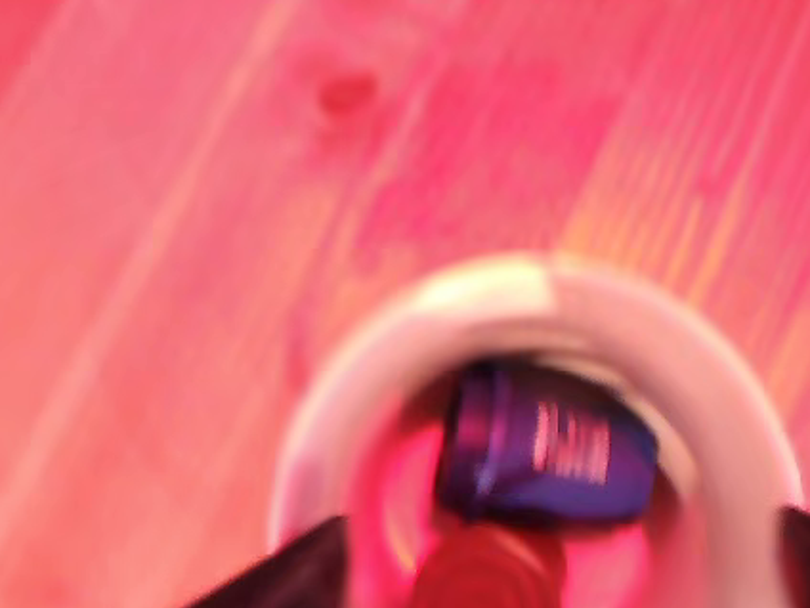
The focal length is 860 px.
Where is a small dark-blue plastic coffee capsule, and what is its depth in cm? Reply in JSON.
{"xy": [543, 446], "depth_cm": 17.1}
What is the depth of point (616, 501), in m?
0.18
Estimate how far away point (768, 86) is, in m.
0.23
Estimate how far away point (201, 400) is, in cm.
20.8
